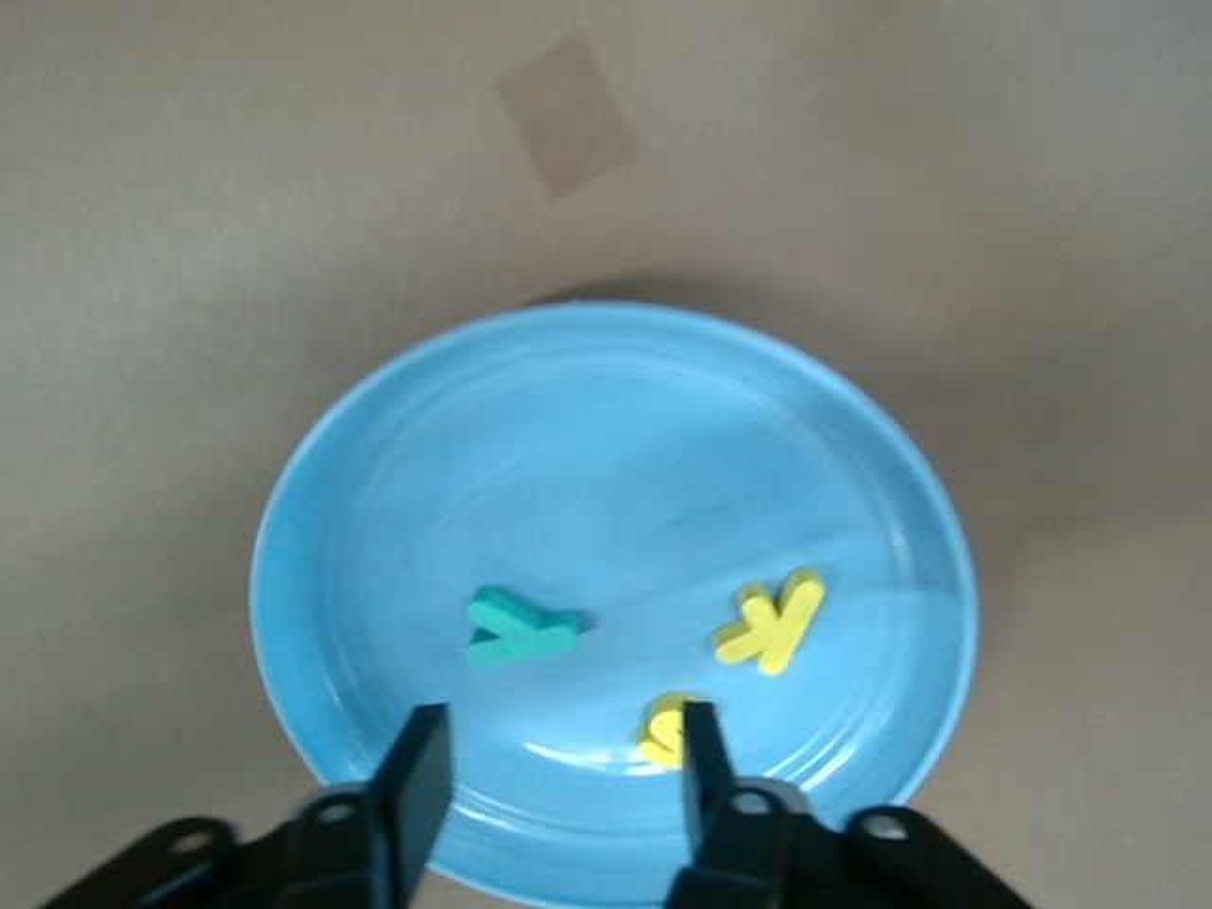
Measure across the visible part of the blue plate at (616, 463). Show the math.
Physical span ≈ 19.2 cm
Opposite edges: (288, 730), (922, 460)
Span in the image = √((922 - 288)² + (730 - 460)²) = 689 px
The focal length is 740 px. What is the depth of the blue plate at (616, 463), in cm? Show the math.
Depth = focal length × physical span / span in the image = 740 × 19.2 / 689 = 20.6 cm
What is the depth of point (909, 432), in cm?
19.8
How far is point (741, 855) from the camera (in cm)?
9.9
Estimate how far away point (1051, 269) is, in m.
0.180
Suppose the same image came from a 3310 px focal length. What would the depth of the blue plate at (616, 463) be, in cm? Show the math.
Depth = focal length × physical span / span in the image = 3310 × 19.2 / 689 = 92.2 cm
